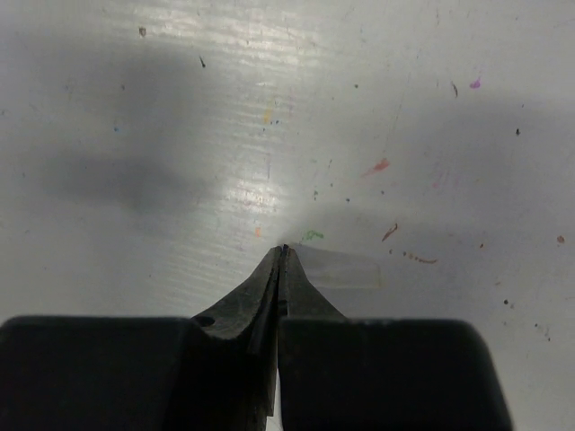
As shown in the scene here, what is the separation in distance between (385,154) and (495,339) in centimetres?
9.2

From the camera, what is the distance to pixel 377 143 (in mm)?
132

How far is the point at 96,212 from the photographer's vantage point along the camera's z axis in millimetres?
160

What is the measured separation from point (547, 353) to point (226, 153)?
0.512ft

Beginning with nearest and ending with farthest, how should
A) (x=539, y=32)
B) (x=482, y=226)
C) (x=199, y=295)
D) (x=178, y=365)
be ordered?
(x=178, y=365) → (x=539, y=32) → (x=482, y=226) → (x=199, y=295)

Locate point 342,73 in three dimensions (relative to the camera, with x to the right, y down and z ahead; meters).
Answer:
(0.017, -0.051, 0.127)

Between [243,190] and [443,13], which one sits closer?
[443,13]

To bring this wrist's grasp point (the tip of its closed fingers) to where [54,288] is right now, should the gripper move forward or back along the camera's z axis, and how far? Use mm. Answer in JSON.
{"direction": "forward", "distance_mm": 28}

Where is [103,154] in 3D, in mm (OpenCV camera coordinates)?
(-82, -25, 151)

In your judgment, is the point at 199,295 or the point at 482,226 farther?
the point at 199,295

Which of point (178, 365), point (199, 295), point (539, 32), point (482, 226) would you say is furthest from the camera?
point (199, 295)

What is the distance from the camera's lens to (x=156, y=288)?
0.167 m

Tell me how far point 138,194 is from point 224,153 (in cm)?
4.4

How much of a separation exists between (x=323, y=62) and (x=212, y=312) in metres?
0.094

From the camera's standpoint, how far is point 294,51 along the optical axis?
12.7cm

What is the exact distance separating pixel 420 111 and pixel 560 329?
0.345ft

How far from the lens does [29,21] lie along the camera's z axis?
0.454 ft

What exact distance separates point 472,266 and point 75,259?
179 millimetres

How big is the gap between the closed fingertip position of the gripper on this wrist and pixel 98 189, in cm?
8.7

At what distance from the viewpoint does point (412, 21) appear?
0.118m

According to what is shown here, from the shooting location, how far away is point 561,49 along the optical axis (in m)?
0.114

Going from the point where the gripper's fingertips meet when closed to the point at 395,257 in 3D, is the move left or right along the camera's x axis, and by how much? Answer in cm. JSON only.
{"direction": "right", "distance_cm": 4.6}

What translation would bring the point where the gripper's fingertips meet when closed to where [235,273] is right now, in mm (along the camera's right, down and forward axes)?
(-21, 8, 8)

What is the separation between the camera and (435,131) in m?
0.127

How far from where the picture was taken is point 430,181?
133 mm

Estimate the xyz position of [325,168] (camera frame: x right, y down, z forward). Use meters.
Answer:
(0.012, -0.018, 0.138)

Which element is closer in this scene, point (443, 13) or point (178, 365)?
point (178, 365)
